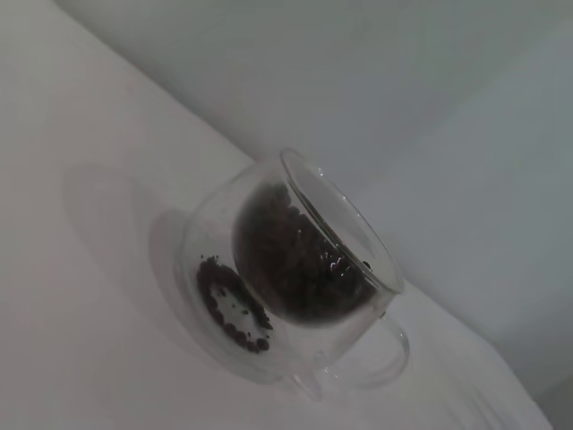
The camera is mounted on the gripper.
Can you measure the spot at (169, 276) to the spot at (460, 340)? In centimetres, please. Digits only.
52.8
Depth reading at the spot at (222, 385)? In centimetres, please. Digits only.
22.6
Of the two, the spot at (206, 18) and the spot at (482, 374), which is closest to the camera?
spot at (206, 18)
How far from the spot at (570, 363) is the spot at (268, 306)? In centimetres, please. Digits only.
97.8
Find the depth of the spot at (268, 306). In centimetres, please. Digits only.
24.1
